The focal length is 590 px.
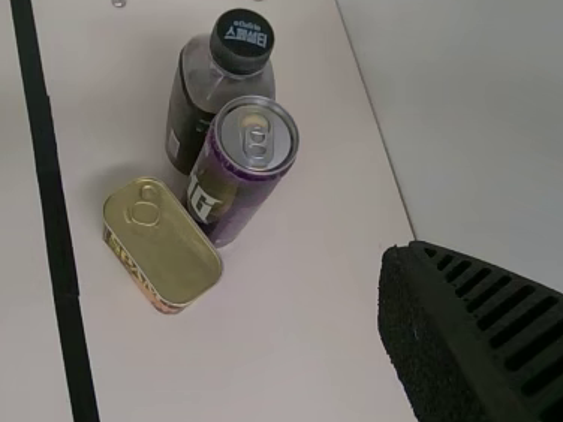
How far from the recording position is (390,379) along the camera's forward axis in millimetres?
498

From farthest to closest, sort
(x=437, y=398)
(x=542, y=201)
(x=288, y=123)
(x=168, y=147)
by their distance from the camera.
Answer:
1. (x=168, y=147)
2. (x=542, y=201)
3. (x=288, y=123)
4. (x=437, y=398)

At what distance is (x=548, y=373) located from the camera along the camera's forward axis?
0.08 m

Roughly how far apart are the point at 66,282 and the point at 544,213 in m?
0.35

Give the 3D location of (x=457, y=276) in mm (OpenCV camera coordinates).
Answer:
(28, 11, 99)

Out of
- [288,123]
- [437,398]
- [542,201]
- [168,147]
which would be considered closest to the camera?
[437,398]

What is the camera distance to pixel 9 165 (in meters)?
0.46

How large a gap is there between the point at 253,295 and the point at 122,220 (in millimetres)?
128

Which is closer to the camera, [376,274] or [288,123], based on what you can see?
[288,123]

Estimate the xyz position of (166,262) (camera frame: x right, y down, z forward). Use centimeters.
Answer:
(-8.4, 3.8, 42.5)

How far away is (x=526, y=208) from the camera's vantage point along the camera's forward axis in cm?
43.8

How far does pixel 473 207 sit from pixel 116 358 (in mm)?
305

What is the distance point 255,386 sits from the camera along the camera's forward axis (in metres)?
0.46

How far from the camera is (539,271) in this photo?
434 millimetres

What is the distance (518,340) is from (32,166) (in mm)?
455

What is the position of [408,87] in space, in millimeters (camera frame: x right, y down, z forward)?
(112, -110, 541)

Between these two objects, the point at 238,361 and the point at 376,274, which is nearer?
the point at 238,361

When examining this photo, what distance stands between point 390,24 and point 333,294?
25.2 centimetres

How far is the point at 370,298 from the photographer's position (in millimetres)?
520

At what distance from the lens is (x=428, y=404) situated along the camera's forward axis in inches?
3.56

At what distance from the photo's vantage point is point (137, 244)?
0.42 metres

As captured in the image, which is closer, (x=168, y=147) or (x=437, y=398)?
(x=437, y=398)

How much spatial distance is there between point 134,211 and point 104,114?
11.9 cm
